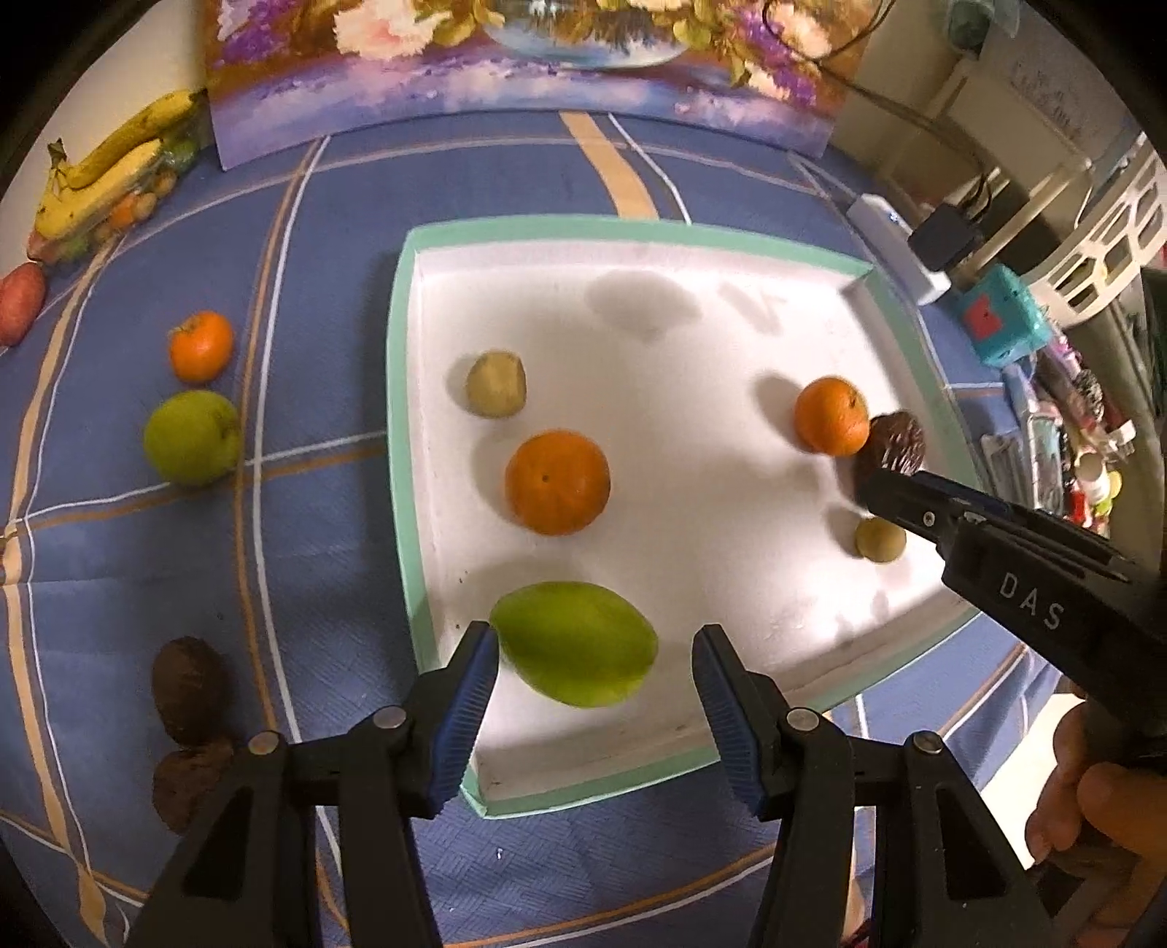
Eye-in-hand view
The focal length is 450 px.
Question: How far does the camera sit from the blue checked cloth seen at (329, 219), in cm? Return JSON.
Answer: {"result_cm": 18.5}

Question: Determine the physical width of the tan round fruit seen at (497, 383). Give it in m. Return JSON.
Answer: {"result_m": 0.023}

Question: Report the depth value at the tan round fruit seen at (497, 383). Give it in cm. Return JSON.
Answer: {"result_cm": 15.5}

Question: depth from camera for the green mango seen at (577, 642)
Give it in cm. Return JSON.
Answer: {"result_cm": 12.5}

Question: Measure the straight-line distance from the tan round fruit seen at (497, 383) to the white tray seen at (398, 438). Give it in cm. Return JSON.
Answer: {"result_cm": 4.1}

